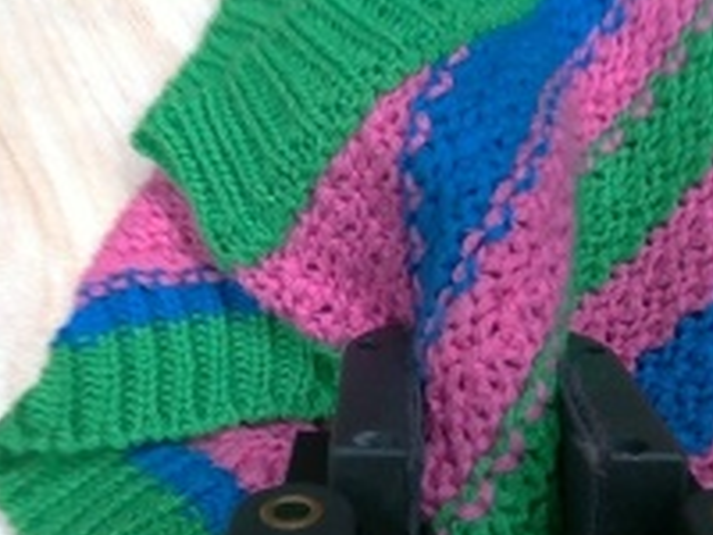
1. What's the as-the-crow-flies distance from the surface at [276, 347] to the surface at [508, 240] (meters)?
0.031 m
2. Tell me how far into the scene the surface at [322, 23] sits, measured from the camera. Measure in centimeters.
10.1 cm
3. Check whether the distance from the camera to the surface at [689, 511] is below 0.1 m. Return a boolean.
true
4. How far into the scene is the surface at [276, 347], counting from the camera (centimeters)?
9.5 cm
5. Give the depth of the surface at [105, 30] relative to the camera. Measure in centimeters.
13.3 cm
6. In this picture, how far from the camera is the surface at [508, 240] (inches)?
3.3 in
